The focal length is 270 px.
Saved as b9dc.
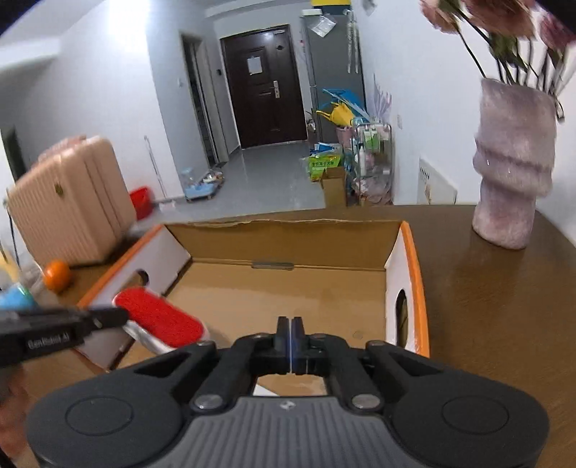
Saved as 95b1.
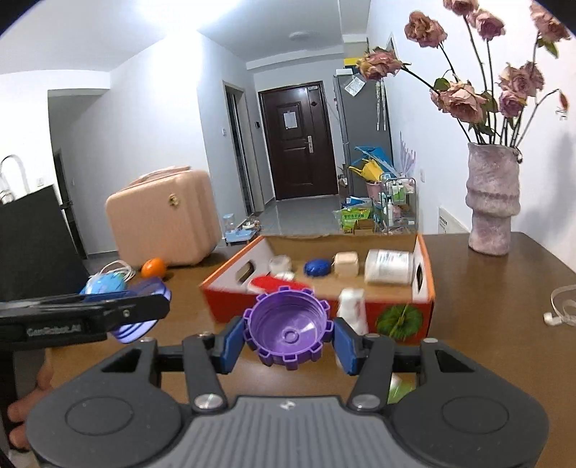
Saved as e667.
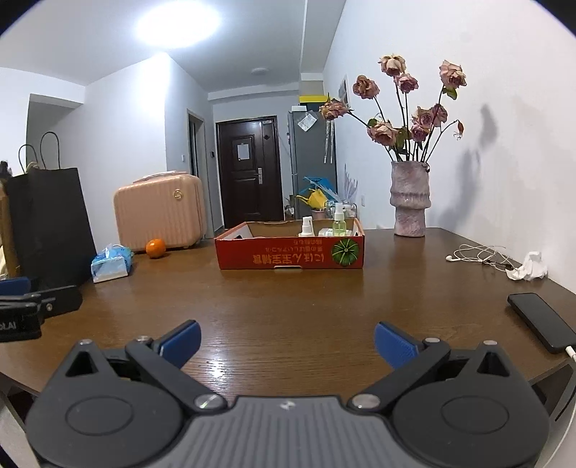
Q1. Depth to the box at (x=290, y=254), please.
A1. Approximately 56.8 cm.

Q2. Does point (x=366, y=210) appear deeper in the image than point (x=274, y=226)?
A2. yes

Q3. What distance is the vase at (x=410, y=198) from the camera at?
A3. 74.7 cm, roughly.

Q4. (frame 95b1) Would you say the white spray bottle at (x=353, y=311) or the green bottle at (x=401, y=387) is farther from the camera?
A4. It would be the white spray bottle.

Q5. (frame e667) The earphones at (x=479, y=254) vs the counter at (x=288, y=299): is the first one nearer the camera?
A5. no

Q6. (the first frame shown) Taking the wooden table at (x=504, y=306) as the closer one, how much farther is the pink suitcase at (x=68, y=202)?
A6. It's 11.3 cm deeper.

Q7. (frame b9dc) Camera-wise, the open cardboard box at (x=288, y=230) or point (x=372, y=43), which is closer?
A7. Going with the open cardboard box at (x=288, y=230).

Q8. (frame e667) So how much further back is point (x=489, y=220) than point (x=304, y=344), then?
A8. My estimate is 31.0 cm.

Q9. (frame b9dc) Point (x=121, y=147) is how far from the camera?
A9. About 230.0 cm.

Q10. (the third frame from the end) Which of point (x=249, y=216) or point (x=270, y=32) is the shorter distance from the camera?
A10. The nearer one is point (x=249, y=216).

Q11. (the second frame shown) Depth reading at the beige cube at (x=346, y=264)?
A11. Its depth is about 48.5 cm.

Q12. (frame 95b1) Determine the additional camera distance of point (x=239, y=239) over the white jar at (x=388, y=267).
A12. Roughly 259.3 cm.

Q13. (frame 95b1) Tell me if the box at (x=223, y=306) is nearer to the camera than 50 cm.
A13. yes

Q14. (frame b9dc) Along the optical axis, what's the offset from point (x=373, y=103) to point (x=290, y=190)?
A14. 51.8 cm farther.

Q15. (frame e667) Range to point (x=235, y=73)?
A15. The depth is 342.3 cm.

